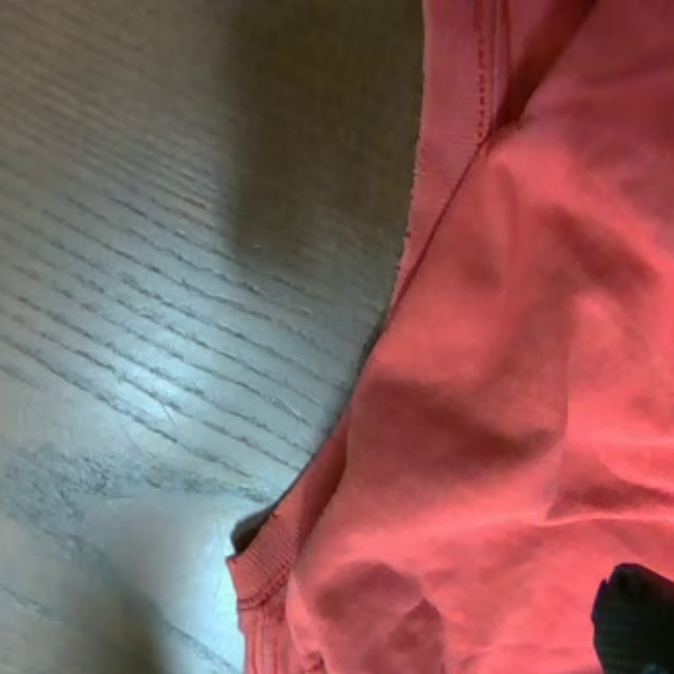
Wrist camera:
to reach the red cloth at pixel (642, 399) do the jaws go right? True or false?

true

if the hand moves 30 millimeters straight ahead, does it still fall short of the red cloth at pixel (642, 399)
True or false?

true

